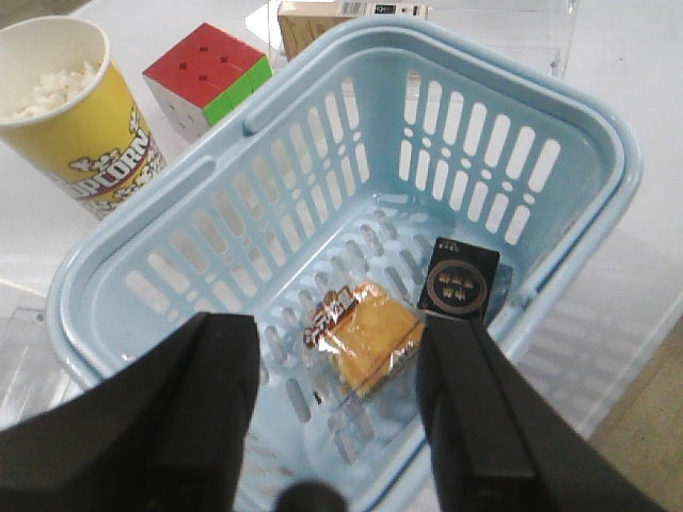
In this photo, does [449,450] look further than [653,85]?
No

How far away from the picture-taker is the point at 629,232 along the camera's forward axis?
47.9 centimetres

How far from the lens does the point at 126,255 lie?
316 mm

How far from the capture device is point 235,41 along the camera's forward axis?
1.703ft

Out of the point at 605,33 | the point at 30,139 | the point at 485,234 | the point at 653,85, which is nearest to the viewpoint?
the point at 30,139

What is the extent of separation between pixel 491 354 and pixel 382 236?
0.39m

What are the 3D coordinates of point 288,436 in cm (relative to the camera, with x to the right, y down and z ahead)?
(-4.2, 16.0, 41.0)

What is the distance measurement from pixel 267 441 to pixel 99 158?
26.6 centimetres

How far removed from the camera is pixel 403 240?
1.600 ft

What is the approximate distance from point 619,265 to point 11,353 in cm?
55.1

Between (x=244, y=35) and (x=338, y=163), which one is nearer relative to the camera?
(x=338, y=163)

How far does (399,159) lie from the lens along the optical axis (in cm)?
47.4

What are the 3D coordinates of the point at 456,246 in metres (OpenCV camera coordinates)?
(0.098, 0.013, 0.450)

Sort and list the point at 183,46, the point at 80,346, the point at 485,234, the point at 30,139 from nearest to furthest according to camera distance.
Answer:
1. the point at 80,346
2. the point at 30,139
3. the point at 485,234
4. the point at 183,46

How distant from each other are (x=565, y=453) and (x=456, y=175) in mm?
380

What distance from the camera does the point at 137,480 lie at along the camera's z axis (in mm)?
75

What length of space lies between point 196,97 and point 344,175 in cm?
15.5

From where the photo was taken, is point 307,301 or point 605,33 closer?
point 307,301

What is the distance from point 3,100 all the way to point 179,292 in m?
0.22

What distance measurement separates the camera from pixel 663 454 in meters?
1.06

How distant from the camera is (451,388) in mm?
90

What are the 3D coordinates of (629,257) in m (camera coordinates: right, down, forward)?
(0.253, 0.022, 0.467)

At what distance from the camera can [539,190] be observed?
0.39m
